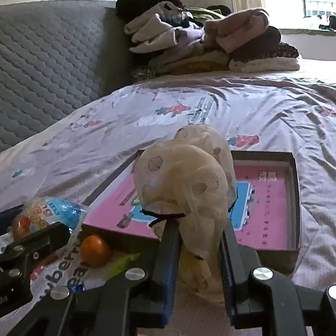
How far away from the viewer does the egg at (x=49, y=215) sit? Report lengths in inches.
The depth is 6.9 inches.
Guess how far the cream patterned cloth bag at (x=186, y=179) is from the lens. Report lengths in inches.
Depth: 4.3 inches.
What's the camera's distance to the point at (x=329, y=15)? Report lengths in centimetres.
Looks like 222.6 centimetres.
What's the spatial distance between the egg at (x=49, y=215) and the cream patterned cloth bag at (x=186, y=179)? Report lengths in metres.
My estimate is 0.125 metres.
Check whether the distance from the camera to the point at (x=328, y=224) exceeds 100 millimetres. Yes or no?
yes
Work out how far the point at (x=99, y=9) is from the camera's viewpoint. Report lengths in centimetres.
Around 125.2 centimetres.
